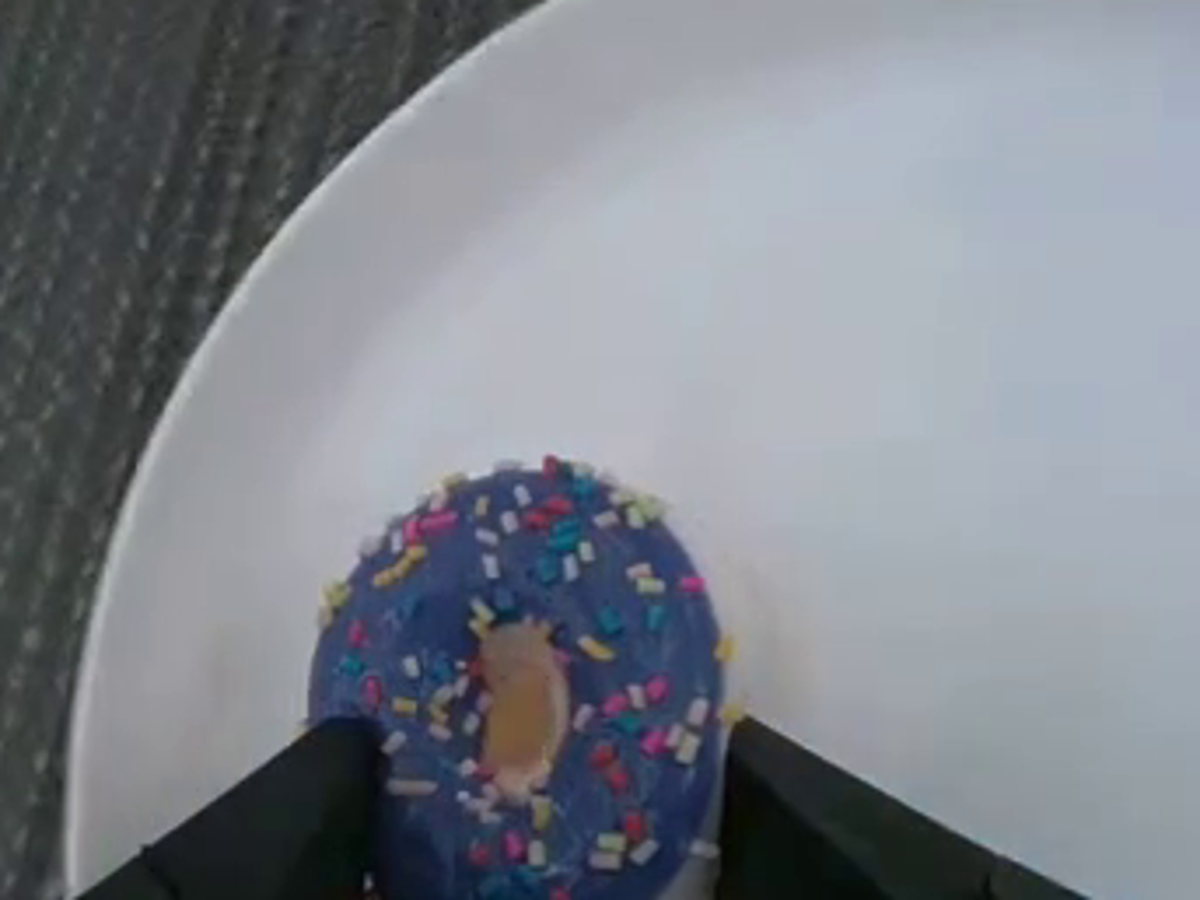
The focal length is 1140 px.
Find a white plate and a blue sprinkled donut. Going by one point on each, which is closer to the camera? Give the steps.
White plate: at (1131, 390), depth ≈ 12.2 cm
Blue sprinkled donut: at (516, 751), depth ≈ 10.1 cm
Depths: 10.1 < 12.2
Closer: blue sprinkled donut
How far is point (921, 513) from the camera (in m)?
0.123
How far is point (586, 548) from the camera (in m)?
0.103
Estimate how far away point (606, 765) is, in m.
0.097
